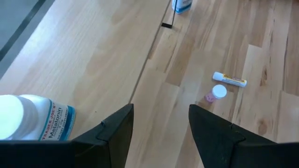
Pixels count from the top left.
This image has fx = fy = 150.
Which one is closer to the lens, the pink-capped vial at (216, 92) or the white melatonin bottle at (28, 122), in this image? Answer in a sentence. The white melatonin bottle is nearer.
What's the camera's distance to the spot at pixel (232, 83) (millimetres)? Roughly is fine. Answer in a sentence. The spot at pixel (232, 83) sits about 355 millimeters away.
From where this photo was taken, how far away is the spot at pixel (17, 115) (millimetres)? Roughly is fine. Tell me briefly. 123 millimeters.
I need to know if the spot at pixel (195, 159) is closer than 700 millimeters to the camera. Yes.
As seen in the photo, which lies farther from the camera: the spot at pixel (183, 7) or the spot at pixel (141, 122)? Tell me briefly. Farther: the spot at pixel (183, 7)
The pink-capped vial at (216, 92) to the spot at pixel (174, 13), how far (millimetres)? Roughly is fine. Tell me briefly. Around 255 millimeters.
